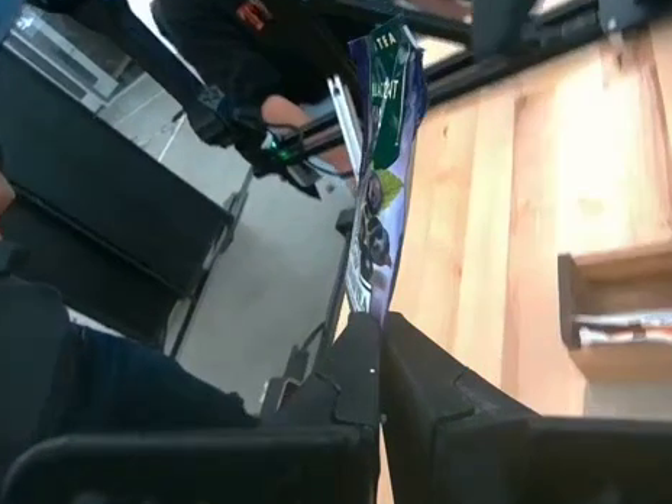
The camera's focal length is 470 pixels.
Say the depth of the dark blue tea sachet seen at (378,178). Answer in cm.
11.7
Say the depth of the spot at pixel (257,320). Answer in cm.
203.9
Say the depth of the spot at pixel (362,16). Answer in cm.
55.6
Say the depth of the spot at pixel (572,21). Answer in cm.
53.6
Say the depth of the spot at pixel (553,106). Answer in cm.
51.2
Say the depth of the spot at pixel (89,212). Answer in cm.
212.6
